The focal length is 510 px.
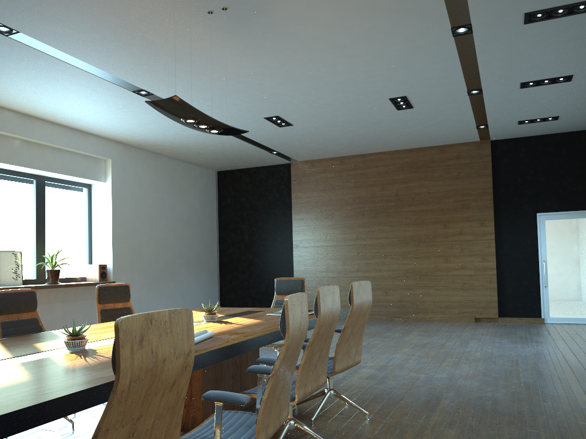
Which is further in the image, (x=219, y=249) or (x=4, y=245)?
(x=219, y=249)

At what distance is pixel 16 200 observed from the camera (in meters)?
8.25

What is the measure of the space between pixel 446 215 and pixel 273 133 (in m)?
4.04

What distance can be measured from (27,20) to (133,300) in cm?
603

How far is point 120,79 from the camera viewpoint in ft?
21.4

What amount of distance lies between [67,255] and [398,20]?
22.9 feet

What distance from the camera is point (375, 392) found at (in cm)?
495

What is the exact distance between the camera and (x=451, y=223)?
10.5 metres

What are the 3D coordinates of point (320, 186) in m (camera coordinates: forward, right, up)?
(11.72, 0.64, 1.32)

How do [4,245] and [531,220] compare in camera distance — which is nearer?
[4,245]

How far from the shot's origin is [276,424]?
8.63ft

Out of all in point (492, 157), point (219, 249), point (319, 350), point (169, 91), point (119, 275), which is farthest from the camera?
point (219, 249)

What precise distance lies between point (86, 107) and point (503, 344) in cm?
719

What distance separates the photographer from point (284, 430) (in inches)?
133

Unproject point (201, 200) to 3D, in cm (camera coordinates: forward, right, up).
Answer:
(1230, -221, 102)

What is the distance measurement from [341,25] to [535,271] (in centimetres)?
701

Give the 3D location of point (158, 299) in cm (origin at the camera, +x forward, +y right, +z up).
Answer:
(1063, -283, -118)

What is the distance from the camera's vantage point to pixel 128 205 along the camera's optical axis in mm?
9918

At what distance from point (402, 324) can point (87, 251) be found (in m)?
6.34

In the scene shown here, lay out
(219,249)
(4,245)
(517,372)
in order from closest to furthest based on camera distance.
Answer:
(517,372)
(4,245)
(219,249)

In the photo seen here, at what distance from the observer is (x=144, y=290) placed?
10245 millimetres

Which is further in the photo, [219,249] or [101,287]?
[219,249]

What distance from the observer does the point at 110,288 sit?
534 cm
